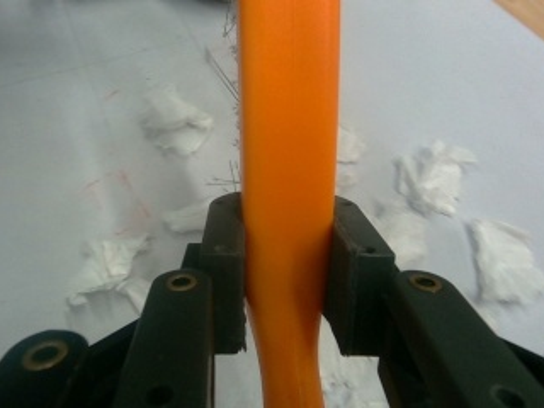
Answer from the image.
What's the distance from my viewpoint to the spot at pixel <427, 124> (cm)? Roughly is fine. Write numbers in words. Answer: twenty-nine centimetres
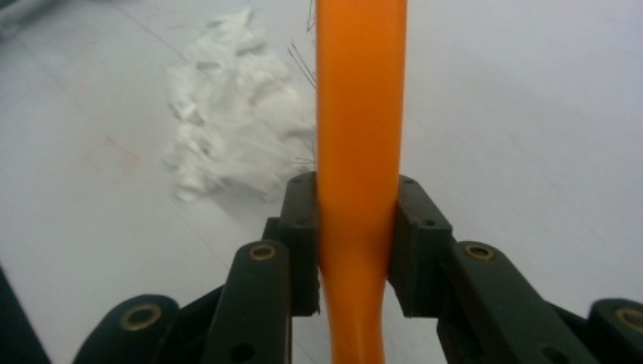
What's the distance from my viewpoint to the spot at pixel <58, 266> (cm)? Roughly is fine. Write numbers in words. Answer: twenty-two centimetres
